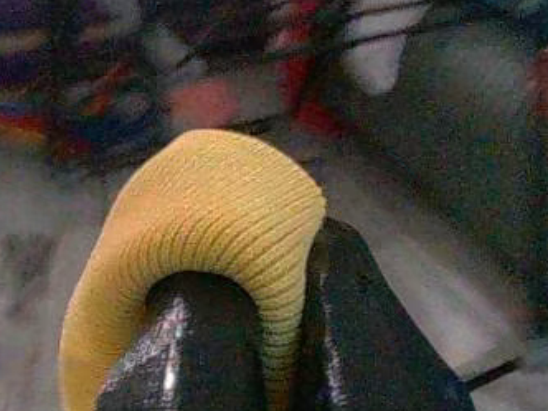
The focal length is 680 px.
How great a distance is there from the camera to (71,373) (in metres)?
0.090

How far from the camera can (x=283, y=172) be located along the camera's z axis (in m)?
0.085

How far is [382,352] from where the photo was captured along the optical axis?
2.67 inches

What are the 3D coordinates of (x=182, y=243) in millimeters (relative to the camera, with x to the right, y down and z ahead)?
(-10, 4, 73)

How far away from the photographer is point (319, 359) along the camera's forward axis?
69 millimetres

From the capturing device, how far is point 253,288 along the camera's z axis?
7.3 cm

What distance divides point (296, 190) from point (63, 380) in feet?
0.140

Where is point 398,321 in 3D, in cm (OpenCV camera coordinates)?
(1.3, 1.2, 7.3)

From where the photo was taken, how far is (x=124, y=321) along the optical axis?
81 mm

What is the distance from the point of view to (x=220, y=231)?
0.073 meters

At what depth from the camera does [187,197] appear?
0.258 feet

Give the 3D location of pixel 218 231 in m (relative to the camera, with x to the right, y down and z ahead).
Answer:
(-0.006, 0.003, 0.073)

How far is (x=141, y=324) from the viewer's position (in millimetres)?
78
